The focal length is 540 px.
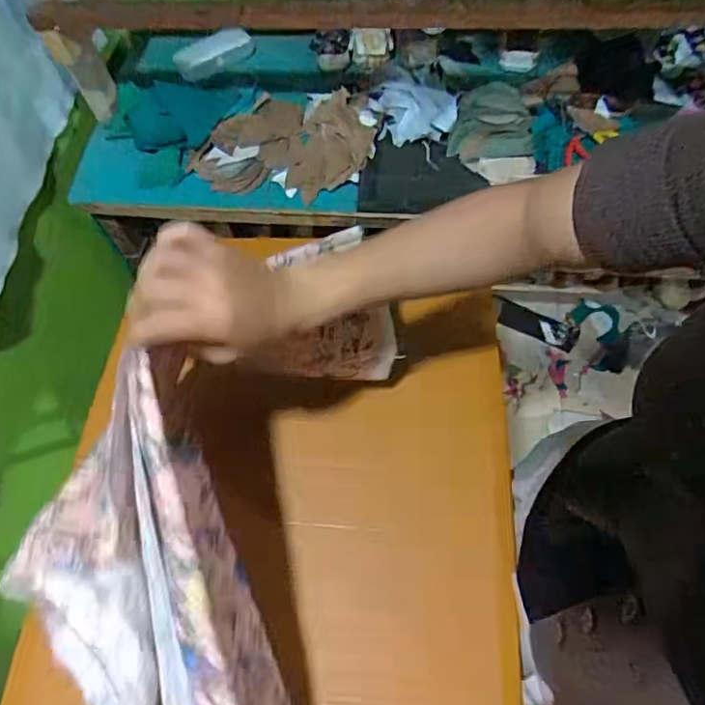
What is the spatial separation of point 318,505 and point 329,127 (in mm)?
640

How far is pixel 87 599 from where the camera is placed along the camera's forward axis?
40.2 cm

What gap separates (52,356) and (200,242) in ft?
2.73

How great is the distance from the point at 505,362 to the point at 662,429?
1.05m

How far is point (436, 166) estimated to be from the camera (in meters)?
0.89

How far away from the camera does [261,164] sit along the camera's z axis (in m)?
0.91

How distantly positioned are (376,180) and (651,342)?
2.793 ft

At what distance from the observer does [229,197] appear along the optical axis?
90.8cm

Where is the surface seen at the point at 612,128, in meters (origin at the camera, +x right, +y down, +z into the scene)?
(0.414, -0.357, 0.869)

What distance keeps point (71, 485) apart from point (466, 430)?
406 millimetres

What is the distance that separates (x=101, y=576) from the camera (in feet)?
1.36

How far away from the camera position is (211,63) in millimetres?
1001

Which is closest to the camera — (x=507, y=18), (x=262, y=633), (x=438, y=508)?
(x=262, y=633)

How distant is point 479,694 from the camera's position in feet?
1.67

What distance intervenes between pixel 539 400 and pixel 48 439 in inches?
42.40

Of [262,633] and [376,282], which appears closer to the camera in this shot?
[376,282]

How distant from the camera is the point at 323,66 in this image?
39.30 inches

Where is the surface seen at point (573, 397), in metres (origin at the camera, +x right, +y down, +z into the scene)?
(0.528, 0.106, 1.323)

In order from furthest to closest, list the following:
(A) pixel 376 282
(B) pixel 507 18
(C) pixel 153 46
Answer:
(C) pixel 153 46 → (B) pixel 507 18 → (A) pixel 376 282

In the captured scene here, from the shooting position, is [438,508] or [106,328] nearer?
[438,508]

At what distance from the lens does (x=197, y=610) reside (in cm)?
33.6

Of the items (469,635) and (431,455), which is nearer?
(469,635)

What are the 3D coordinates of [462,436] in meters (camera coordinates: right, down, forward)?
(0.124, 0.095, 0.624)
